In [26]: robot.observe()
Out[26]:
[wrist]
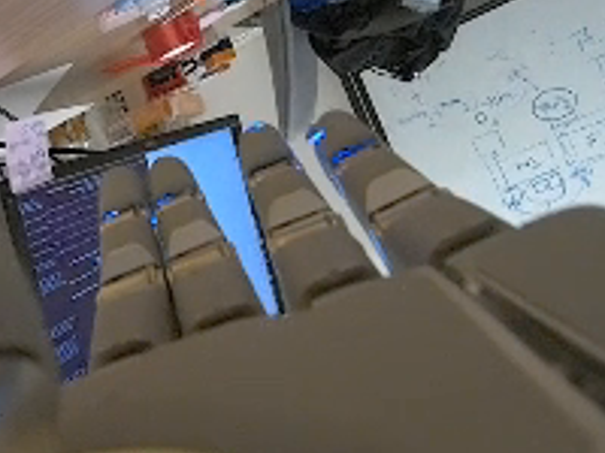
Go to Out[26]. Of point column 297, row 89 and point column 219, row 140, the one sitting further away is point column 297, row 89.
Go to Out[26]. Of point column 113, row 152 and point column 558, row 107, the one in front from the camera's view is point column 113, row 152.
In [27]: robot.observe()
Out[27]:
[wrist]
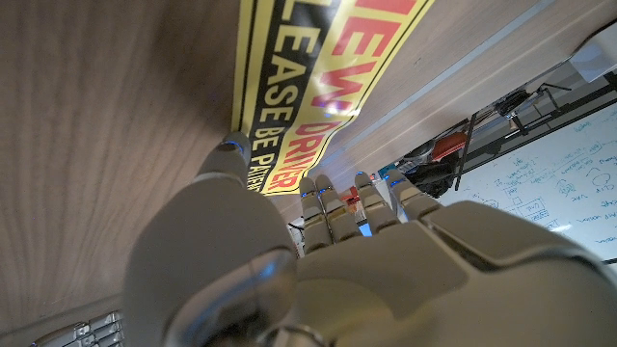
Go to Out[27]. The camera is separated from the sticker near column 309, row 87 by 0.13 m.
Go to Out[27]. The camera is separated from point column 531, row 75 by 0.34 m.
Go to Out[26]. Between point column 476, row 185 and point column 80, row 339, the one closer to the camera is point column 80, row 339.
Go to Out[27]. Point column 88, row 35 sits 0.07 m from the camera.
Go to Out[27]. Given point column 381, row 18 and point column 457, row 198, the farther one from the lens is point column 457, row 198.
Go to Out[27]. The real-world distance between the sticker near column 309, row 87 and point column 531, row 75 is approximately 0.42 m.
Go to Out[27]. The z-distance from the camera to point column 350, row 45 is 0.11 m.
